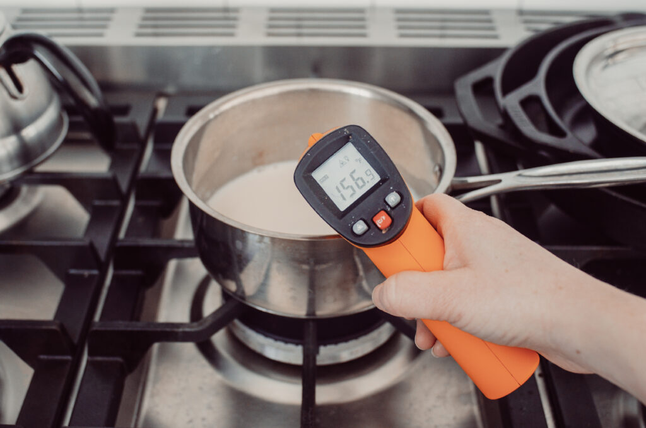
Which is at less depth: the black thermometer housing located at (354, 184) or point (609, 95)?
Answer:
black thermometer housing located at (354, 184)
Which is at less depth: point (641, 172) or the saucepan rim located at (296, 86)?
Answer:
point (641, 172)
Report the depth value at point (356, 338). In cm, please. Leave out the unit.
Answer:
48.9
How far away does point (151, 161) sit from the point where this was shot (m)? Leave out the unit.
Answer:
0.575
